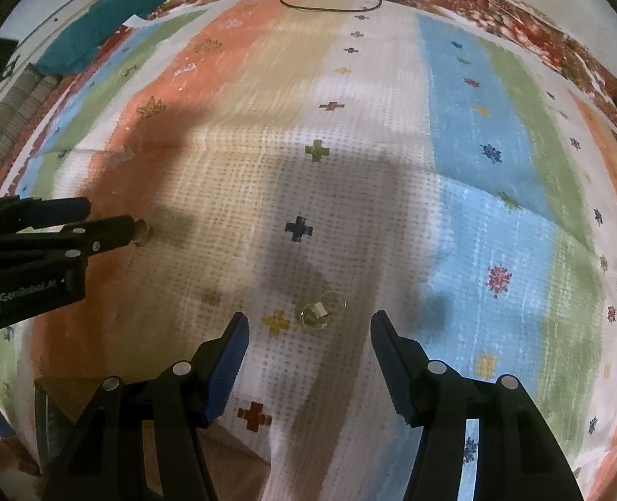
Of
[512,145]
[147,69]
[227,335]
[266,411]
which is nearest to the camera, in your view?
[227,335]

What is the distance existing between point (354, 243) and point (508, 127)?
21.1 cm

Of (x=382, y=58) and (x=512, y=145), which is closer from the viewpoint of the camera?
(x=512, y=145)

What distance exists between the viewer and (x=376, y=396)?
4.62 inches

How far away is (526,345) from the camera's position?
0.396 ft

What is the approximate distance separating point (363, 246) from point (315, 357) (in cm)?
6.7

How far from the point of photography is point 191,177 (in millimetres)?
172

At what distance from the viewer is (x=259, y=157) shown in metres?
0.171

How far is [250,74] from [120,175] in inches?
6.10

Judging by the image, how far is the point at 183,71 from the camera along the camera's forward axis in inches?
8.73

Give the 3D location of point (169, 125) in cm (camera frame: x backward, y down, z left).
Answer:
(-19.2, -11.4, 12.6)

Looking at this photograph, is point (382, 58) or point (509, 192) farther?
point (382, 58)

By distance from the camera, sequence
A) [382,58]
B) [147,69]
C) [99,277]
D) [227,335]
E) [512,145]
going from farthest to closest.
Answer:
[147,69] > [382,58] > [512,145] > [99,277] > [227,335]

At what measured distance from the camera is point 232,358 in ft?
0.300

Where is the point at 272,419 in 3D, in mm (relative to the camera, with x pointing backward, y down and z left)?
(-121, 94, 20)

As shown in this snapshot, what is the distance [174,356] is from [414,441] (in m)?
0.149

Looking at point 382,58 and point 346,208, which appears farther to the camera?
point 382,58

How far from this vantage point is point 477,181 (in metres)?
0.155

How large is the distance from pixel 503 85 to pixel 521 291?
0.875 feet

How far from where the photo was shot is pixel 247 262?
5.90 inches

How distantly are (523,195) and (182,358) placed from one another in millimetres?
270

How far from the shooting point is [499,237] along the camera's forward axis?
13.9cm

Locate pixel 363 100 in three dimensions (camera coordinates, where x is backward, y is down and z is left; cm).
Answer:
(-18.7, -12.5, -4.5)
